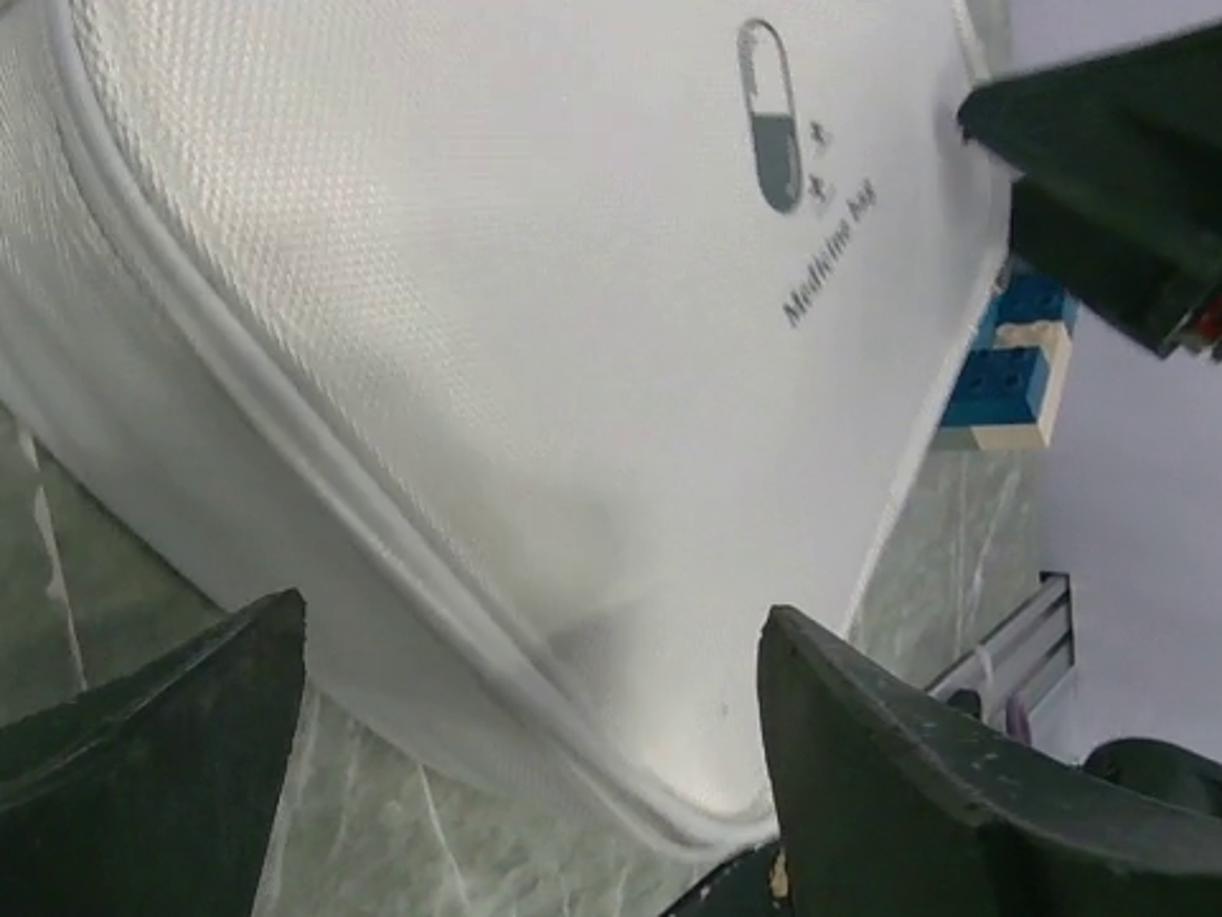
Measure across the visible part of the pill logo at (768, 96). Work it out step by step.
Real size ≈ 4.0 cm
Edge pixels: (756, 18), (787, 212)
Size in the image = √((787 - 756)² + (212 - 18)²) = 196 px
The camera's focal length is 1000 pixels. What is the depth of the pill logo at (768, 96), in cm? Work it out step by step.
Depth = focal length · real size / size in the image = 1000 · 4.0 / 196 = 20.4 cm
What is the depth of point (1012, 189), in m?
0.34
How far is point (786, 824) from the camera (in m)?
0.13
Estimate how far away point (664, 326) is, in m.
0.19
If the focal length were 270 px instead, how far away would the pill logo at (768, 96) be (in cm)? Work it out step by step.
Depth = focal length · real size / size in the image = 270 · 4.0 / 196 = 5.5 cm
